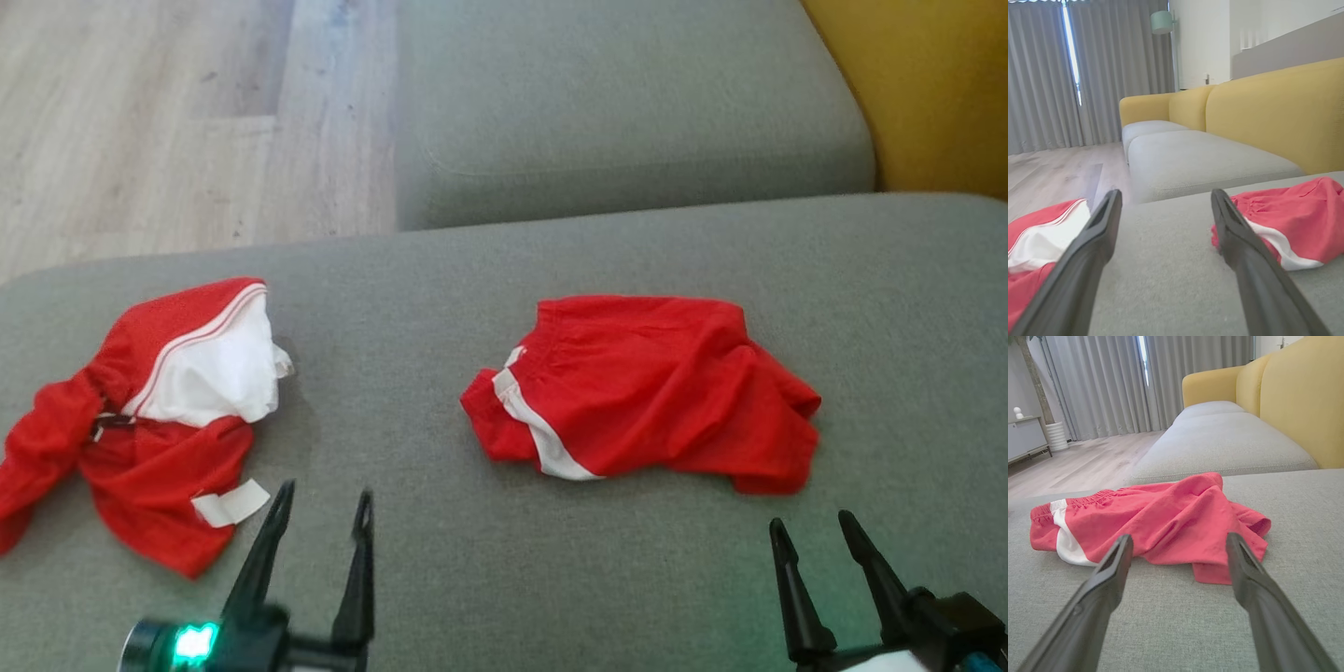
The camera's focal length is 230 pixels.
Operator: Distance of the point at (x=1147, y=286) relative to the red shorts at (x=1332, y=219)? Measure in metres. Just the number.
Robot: 0.24
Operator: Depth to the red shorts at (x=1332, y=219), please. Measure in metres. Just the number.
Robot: 0.28
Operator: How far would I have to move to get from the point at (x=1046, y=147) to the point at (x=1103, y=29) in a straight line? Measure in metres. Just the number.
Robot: 1.95
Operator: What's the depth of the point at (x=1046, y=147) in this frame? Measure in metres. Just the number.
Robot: 3.46
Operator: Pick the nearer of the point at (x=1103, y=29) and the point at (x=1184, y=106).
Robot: point at (x=1184, y=106)
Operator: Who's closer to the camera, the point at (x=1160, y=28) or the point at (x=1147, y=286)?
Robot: point at (x=1147, y=286)
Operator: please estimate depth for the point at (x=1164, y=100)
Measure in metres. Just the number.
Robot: 2.84
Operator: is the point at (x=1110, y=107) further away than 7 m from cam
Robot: no
